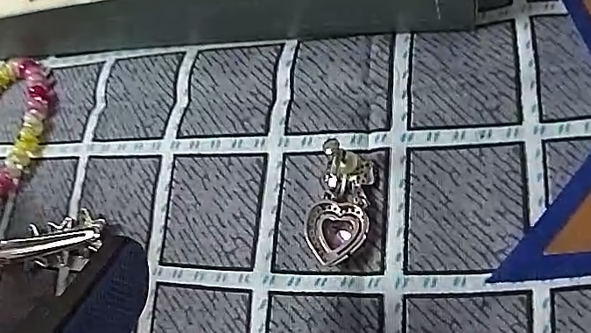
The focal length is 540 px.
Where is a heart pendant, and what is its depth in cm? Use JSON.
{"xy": [335, 227], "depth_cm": 14.9}
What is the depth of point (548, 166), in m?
0.147
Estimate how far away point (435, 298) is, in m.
0.135
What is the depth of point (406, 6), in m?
0.164
